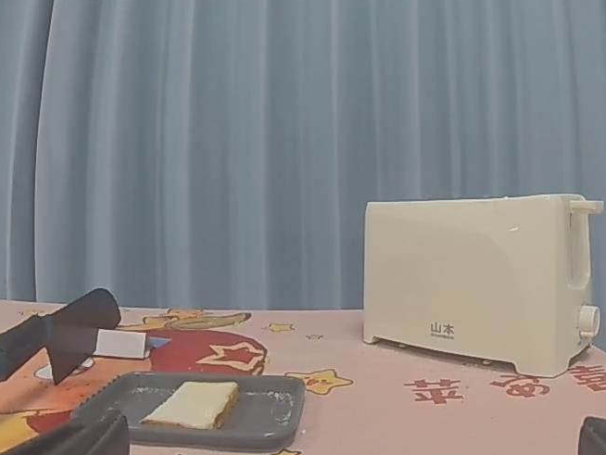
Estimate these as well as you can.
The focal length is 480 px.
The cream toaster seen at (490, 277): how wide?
0.150 m
